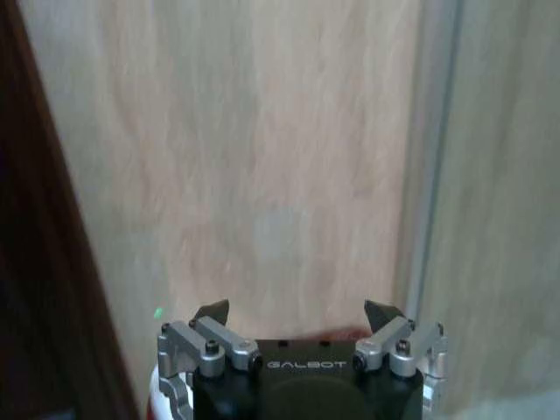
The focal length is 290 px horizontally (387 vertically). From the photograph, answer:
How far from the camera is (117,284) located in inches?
18.54

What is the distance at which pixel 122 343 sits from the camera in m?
0.51

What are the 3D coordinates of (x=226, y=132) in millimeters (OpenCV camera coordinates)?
(-88, -95, 420)

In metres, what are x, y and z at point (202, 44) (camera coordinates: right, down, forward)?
(-0.112, -0.174, 0.377)

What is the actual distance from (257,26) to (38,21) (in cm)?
26.6

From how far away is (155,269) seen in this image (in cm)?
47.3

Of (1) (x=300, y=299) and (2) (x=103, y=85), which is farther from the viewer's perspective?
(1) (x=300, y=299)

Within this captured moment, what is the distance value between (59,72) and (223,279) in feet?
1.05

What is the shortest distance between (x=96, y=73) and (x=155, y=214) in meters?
0.16

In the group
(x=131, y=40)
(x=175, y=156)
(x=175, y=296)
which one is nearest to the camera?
(x=131, y=40)

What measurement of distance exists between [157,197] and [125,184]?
46mm

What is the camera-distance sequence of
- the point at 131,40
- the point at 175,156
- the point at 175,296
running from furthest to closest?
the point at 175,296 → the point at 175,156 → the point at 131,40

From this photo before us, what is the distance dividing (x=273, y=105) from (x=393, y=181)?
0.737 feet

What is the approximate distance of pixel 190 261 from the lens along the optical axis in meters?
0.48

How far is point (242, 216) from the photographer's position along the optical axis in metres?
0.47

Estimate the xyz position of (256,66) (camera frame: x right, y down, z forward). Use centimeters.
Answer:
(-4.1, -15.8, 39.6)

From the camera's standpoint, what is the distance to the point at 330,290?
1.763 ft

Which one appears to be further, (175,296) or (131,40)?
(175,296)

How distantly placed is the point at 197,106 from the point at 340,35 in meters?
0.21

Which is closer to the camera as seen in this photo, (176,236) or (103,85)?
(103,85)

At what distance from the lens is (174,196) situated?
1.443 feet

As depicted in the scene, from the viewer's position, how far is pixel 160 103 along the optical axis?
39.3 cm

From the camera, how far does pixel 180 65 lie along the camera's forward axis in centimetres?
38.1
